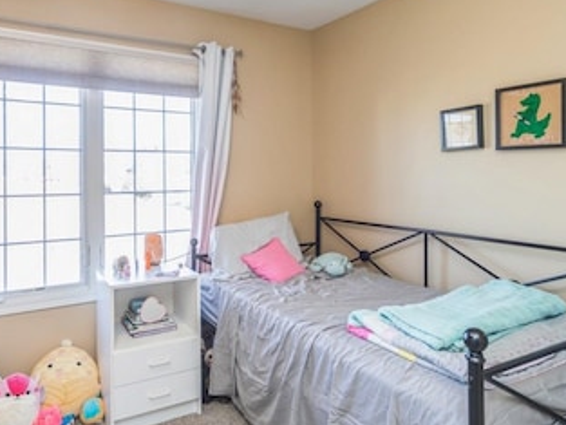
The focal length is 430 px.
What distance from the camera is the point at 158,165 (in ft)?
9.24

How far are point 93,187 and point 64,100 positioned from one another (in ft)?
1.79

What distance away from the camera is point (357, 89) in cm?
303

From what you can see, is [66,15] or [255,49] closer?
[66,15]

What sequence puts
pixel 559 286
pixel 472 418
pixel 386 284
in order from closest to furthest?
1. pixel 472 418
2. pixel 559 286
3. pixel 386 284

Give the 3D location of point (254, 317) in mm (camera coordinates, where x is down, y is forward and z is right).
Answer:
(531, 2247, -170)

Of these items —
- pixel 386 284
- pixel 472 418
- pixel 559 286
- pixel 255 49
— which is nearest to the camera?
pixel 472 418

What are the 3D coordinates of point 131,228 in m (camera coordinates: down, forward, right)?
(0.10, 2.72, -1.01)

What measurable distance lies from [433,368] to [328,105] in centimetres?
219

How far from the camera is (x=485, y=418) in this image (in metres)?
1.33

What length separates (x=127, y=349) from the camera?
217 cm

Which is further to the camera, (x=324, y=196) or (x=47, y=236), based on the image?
(x=324, y=196)

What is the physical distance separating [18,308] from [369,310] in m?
1.89

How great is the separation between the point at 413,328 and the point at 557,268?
0.91m

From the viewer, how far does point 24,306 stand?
7.61 feet

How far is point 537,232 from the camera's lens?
2.19m

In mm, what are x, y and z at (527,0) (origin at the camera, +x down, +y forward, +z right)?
(-1001, 2131, 1121)

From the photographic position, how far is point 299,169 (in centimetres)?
340

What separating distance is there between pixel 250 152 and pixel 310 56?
0.95 metres

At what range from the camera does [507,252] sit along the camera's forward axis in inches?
90.9

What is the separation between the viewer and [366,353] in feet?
5.60

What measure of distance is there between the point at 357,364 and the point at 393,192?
1.42m

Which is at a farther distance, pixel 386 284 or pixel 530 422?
pixel 386 284
